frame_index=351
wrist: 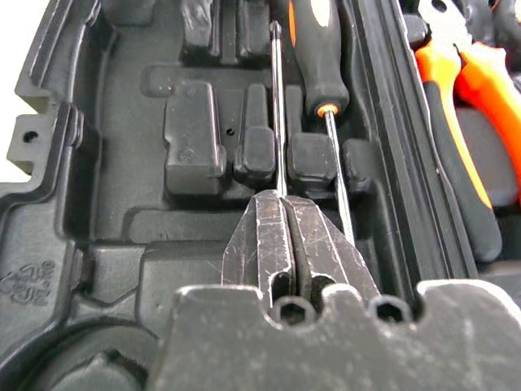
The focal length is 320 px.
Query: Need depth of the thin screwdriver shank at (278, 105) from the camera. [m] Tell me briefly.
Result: Maybe 0.143 metres.
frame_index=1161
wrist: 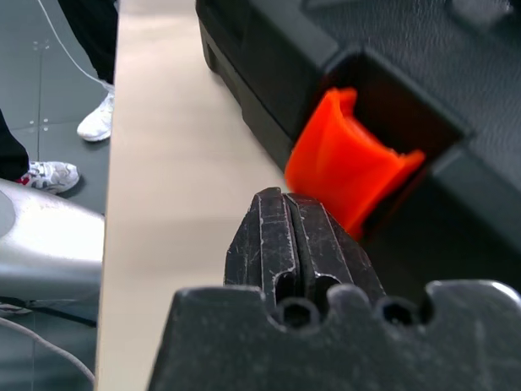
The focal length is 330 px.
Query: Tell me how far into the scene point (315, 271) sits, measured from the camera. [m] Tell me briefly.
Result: The depth is 0.062 metres.
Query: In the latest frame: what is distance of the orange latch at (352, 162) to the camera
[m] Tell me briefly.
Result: The orange latch at (352, 162) sits about 0.083 metres away.
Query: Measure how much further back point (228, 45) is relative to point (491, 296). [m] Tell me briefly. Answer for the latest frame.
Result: Point (228, 45) is 0.072 metres farther back.
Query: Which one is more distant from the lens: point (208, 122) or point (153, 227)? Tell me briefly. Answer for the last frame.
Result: Point (208, 122), I'd say.
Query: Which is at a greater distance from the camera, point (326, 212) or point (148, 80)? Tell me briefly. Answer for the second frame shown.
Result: Point (148, 80), it's more distant.
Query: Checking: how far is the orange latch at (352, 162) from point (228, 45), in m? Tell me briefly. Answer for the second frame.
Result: Around 0.073 metres.
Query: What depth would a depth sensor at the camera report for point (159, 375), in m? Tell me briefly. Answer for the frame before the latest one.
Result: Its depth is about 0.040 metres.
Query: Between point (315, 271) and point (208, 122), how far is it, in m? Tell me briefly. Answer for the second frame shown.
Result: 0.125 metres or so.
